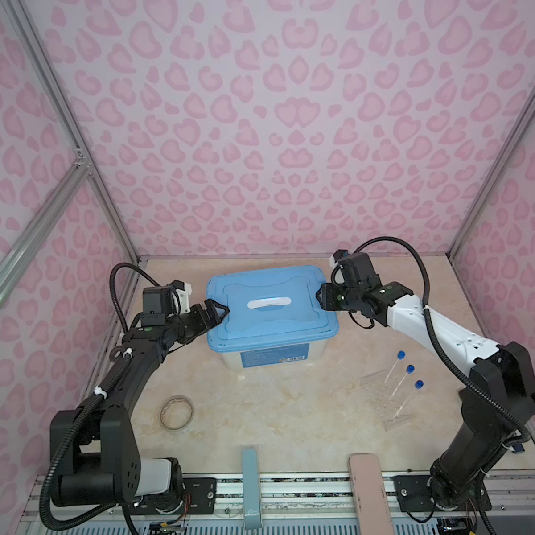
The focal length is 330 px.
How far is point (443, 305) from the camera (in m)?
1.096
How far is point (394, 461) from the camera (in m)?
0.798
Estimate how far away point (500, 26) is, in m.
0.743
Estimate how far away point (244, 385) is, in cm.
92.6
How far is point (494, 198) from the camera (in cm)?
103.9
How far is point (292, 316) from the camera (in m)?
0.853
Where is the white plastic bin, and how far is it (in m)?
(308, 351), 0.911 m
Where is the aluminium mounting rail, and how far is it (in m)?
(291, 504), 0.740 m
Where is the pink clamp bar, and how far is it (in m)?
(374, 516), 0.698 m
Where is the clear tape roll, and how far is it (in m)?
(177, 396), 0.893 m
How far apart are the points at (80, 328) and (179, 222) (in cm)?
45.4
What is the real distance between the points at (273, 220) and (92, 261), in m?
0.588
